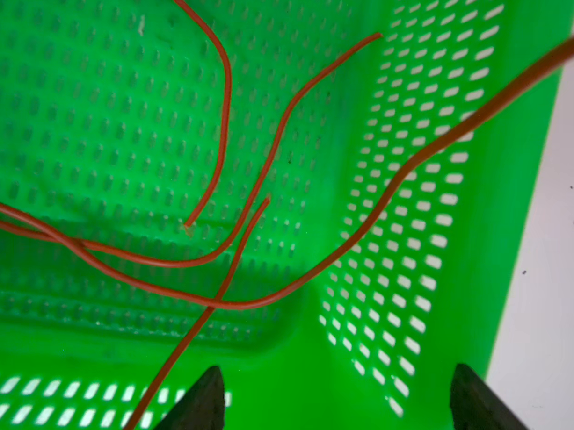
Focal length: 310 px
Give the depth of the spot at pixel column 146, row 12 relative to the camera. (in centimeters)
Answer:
15.6 centimeters
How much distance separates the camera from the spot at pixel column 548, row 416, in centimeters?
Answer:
23.1 centimeters
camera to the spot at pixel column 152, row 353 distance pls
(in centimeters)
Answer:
17.2 centimeters
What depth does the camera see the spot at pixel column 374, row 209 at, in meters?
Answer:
0.142 meters
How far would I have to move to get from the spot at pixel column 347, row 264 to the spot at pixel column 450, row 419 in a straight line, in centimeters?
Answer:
7.6 centimeters
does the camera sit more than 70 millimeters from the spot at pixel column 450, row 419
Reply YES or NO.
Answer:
YES
